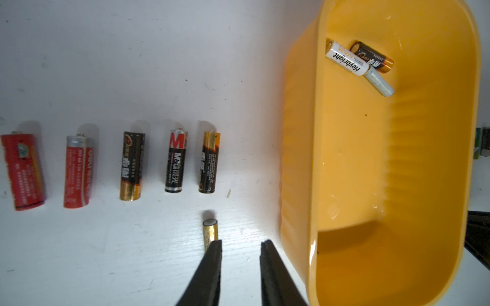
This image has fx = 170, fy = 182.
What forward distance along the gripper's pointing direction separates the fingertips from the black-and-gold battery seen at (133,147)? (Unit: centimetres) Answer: 5.2 centimetres.
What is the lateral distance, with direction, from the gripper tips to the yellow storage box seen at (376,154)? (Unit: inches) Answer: Right by 6.2 inches.
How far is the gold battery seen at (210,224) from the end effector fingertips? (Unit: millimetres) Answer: 61 millimetres.
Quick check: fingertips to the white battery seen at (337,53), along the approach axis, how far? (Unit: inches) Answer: 5.0 inches.
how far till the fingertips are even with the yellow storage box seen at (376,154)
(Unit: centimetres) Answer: 11.6 centimetres.
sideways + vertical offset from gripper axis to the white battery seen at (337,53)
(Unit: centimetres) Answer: Right by 9.3 centimetres; up by 9.1 centimetres.
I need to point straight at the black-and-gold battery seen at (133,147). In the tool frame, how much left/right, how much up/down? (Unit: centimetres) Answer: Left by 8.1 centimetres; up by 3.2 centimetres.
